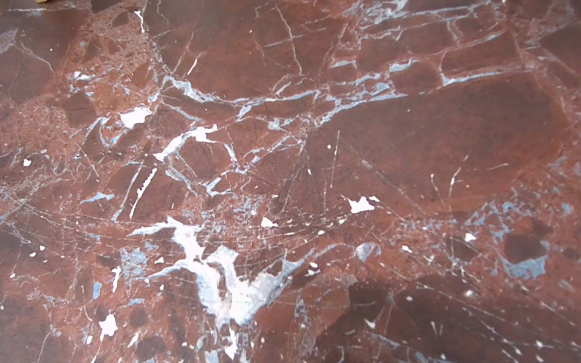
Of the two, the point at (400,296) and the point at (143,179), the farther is the point at (143,179).
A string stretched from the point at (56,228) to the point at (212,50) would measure 15 cm.
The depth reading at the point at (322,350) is 17 cm.
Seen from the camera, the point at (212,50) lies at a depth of 26 cm.
